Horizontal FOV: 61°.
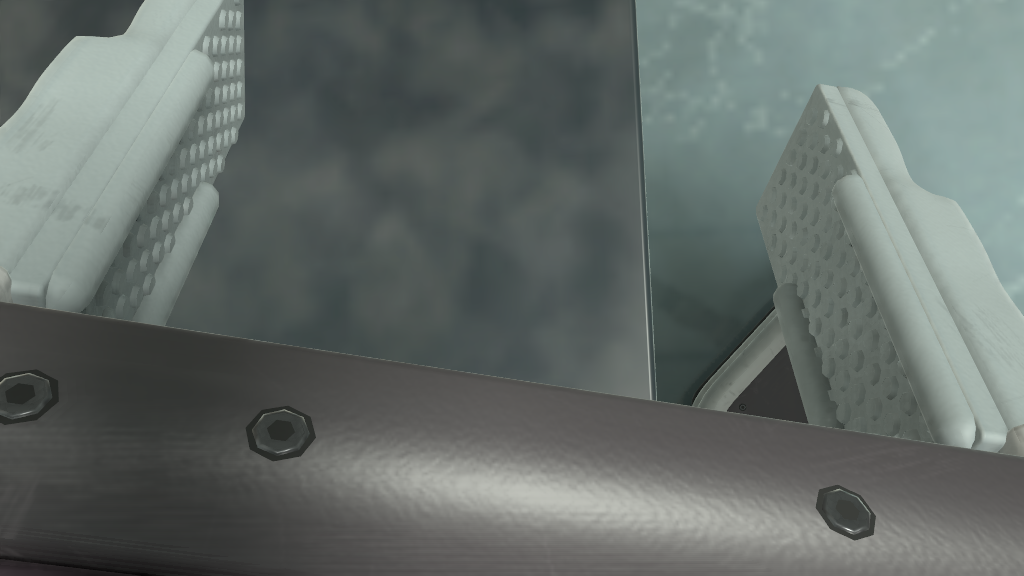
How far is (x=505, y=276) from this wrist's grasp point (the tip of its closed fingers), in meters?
0.327

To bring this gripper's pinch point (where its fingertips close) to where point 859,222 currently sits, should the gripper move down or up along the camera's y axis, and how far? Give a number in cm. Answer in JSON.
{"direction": "down", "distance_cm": 2.4}

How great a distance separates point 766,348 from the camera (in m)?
1.012

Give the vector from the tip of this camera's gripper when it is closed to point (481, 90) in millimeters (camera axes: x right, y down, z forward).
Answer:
(-19, -79, 340)

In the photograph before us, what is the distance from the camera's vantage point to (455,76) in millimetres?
493

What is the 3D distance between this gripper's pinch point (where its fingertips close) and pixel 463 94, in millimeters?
351

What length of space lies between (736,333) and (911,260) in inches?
46.39

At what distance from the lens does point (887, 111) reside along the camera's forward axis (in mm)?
1266

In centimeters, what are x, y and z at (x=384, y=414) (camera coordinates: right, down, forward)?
(-1.0, 0.9, 6.5)

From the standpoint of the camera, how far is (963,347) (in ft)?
0.332

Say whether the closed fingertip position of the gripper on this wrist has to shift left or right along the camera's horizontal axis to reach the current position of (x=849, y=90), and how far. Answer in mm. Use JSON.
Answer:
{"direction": "right", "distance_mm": 54}

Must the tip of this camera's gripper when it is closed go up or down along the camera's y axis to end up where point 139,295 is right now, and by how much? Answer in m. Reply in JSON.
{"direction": "down", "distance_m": 0.034}

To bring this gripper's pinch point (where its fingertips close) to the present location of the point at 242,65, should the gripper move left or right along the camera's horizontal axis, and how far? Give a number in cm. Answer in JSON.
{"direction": "left", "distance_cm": 4.6}

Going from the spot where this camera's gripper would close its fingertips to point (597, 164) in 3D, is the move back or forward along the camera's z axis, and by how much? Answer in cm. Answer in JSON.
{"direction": "forward", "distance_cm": 32.6}

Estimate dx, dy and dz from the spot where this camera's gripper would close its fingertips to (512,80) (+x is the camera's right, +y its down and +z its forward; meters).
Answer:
(-0.002, -0.085, 0.339)

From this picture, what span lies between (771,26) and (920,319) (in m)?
1.309

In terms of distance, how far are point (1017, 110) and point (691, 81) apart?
1.521ft

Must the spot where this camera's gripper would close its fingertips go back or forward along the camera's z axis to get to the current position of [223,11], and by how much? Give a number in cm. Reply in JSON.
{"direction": "back", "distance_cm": 2.4}

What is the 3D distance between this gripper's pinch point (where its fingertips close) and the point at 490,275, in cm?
32.8

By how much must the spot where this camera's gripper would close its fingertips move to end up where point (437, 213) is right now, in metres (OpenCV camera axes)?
(-0.044, -0.009, 0.335)
